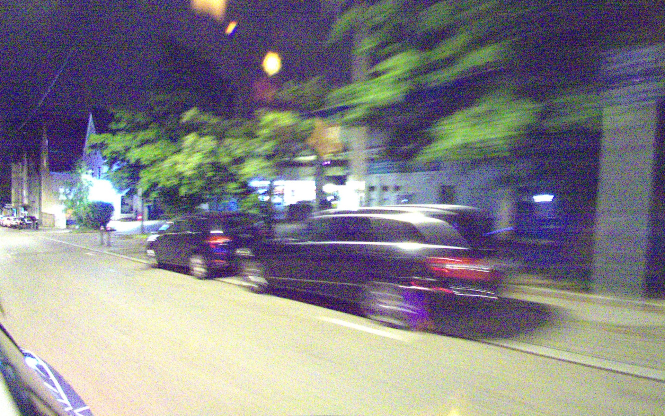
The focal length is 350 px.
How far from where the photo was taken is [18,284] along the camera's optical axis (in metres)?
7.54

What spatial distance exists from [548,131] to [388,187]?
1858 cm

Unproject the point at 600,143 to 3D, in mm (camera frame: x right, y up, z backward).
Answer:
(4458, 1007, -5652)

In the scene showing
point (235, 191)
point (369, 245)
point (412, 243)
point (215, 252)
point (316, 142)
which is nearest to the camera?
point (412, 243)

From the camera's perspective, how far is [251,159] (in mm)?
12471

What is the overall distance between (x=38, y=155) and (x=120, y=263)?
59836 millimetres

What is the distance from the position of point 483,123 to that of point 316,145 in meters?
6.68

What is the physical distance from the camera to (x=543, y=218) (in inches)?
505

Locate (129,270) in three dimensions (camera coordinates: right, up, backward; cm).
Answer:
(-526, -163, -918)

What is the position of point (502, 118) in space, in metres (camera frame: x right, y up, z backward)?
(2.67, 1.32, -5.27)

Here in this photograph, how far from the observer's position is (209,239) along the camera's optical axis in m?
7.49

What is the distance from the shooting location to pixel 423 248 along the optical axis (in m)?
4.15

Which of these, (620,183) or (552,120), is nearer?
(552,120)

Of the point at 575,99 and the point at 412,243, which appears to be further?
the point at 575,99

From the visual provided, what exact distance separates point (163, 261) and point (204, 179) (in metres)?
6.11

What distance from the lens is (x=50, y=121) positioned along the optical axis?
47390 mm

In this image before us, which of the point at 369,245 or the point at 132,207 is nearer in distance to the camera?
the point at 369,245

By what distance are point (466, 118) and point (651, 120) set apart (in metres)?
3.54

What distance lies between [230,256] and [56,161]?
167 ft

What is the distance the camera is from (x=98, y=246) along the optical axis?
52.4ft

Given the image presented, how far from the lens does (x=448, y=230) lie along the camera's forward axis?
4.07 metres

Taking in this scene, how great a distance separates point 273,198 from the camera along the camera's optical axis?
1177 centimetres

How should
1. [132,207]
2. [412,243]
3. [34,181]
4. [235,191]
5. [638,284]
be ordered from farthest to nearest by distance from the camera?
[34,181] > [132,207] > [235,191] > [638,284] > [412,243]
